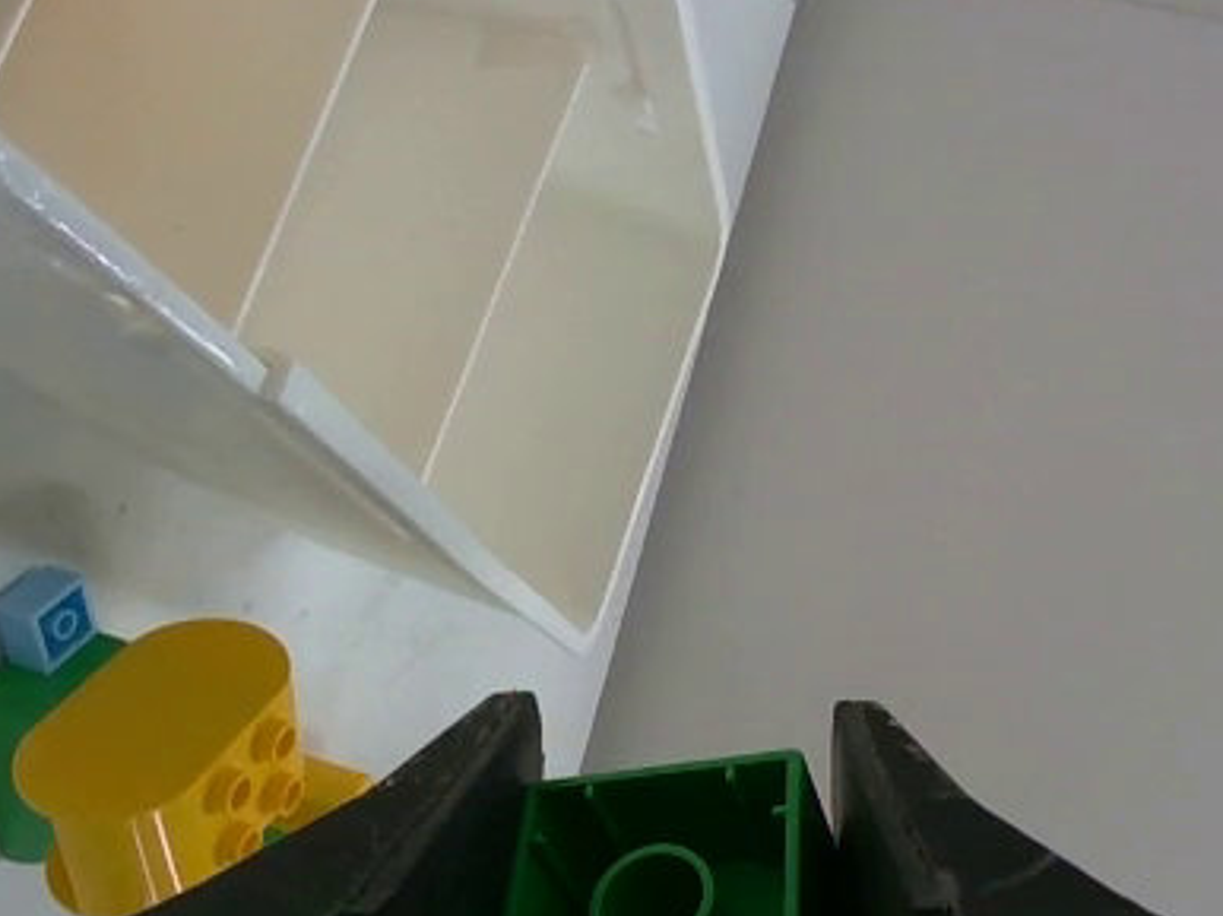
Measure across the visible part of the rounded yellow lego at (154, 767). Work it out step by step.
Actual span: about 5.2 cm
Edges: (49, 820), (293, 698)
Span in pixels = sqrt((293 - 49)^2 + (820 - 698)^2) = 273 px
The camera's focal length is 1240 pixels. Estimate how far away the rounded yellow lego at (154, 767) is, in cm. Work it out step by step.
Distance from the camera = focal length * actual span / span in pixels = 1240 * 5.2 / 273 = 23.6 cm
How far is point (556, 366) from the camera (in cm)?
37.1
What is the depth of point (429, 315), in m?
0.287
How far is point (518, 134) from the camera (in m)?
0.296
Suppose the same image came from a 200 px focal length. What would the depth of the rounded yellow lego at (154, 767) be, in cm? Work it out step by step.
Distance from the camera = focal length * actual span / span in pixels = 200 * 5.2 / 273 = 3.8 cm
